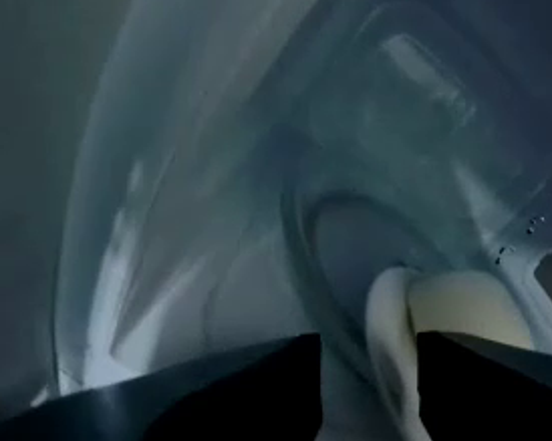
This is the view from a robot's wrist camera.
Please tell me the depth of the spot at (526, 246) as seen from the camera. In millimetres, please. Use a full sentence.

From where the picture was taken, the spot at (526, 246) is about 258 millimeters away.

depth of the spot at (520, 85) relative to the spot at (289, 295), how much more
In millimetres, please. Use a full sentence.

Relative to the camera, the spot at (520, 85) is deeper than the spot at (289, 295) by 55 millimeters.

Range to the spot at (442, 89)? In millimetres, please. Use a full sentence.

From where the picture was taken, the spot at (442, 89) is about 249 millimeters away.

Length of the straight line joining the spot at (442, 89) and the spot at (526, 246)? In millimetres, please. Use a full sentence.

The actual distance between the spot at (442, 89) and the spot at (526, 246) is close to 199 millimeters.

